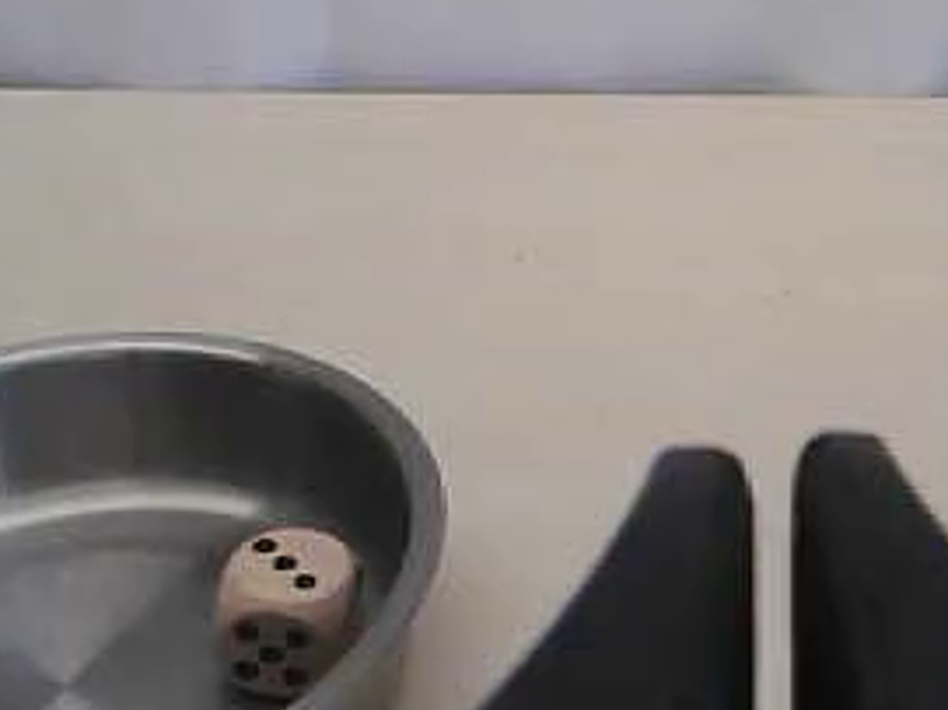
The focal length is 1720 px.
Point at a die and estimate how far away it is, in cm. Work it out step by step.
Position in the image: (292, 582)
Opposite edges: (218, 612), (348, 612)
Size in the image = 348 - 218 = 130 px
Physical size: about 2.9 cm
Depth = focal length * physical size / size in the image = 1720 * 2.9 / 130 = 38.4 cm
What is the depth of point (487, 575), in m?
0.448
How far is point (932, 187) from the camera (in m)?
0.661
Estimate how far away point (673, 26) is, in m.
0.723
